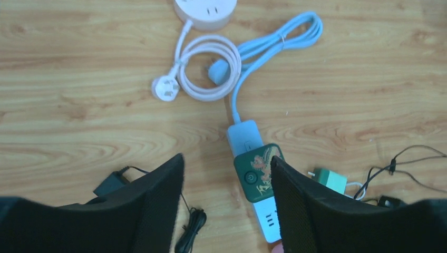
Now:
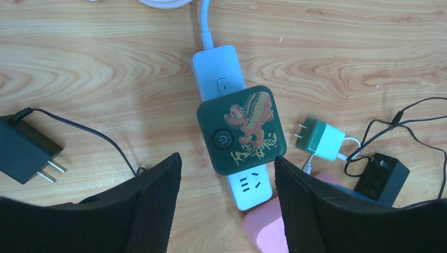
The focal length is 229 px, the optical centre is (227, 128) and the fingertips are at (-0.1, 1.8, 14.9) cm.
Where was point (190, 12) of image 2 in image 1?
[224, 101]
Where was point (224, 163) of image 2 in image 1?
[252, 193]
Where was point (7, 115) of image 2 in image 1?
[115, 171]
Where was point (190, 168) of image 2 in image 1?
[227, 209]
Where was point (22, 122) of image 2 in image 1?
[122, 175]
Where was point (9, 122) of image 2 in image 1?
[117, 174]
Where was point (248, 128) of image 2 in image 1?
[266, 169]
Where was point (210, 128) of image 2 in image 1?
[242, 171]
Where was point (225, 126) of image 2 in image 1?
[252, 169]
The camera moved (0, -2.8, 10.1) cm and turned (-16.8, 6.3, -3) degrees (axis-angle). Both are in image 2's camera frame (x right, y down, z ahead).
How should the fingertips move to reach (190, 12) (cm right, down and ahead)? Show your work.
In image 1: (224, 101)
Lens distortion: small, but the parallax is too slight for a reliable depth
Depth by eye ≈ 22.9 cm
Right of the camera ≈ -3.7 cm
Down from the camera ≈ -11.8 cm
Offset = (right, down, depth) - fingertips = (-3.7, -11.8, 22.9) - (-0.1, 1.8, 14.9) = (-3.6, -13.6, 8.0) cm
Between the fingers? no
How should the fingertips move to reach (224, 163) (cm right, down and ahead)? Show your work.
In image 1: (252, 193)
Lens distortion: small
Without the rotation = (252, 193) rotated by (16.8, -6.3, 3) degrees = (225, 125)
Shift in y = 125 - 163 = -38 px
Pixels from centre = 125 - 128 = -3 px
Depth = (focal length * move down - pixels from centre * move ahead) / shift = (229 * (-2.8) - (-3) * 10.1) / (-38) = (-641.2 - (-30.3)) / (-38) = -610.9 / (-38) = 16.1 cm
Right of the camera = (x - centre x) * depth / focal length = (224 - 227) * 16.1 / 229 = -0.2 cm
Down from the camera = (y - centre y) * depth / focal length = (163 - 128) * 16.1 / 229 = 2.5 cm
Offset = (right, down, depth) - fingertips = (-0.2, 2.5, 16.1) - (-0.1, 1.8, 14.9) = (-0.1, 0.7, 1.2) cm
Between the fingers? maybe
